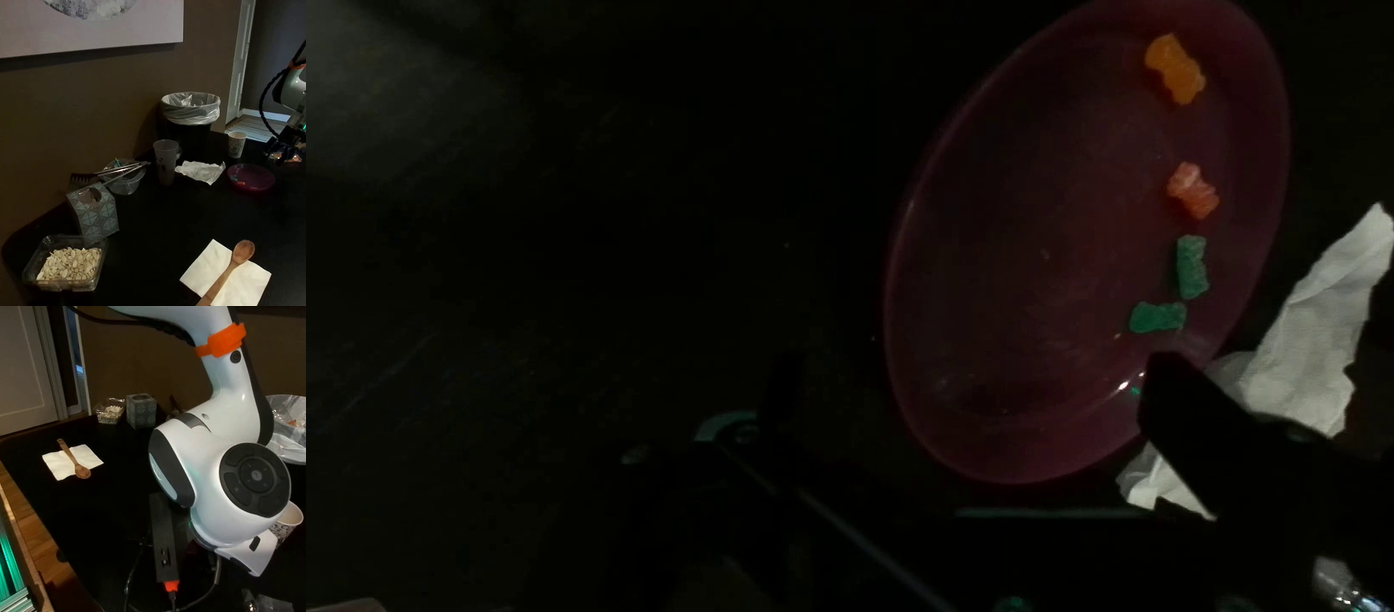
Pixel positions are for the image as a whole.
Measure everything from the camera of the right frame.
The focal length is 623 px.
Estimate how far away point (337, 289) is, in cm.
14.1
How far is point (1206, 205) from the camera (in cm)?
25.2
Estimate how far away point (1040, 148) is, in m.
0.213
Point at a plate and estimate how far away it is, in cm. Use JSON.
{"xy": [1028, 254], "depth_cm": 22.9}
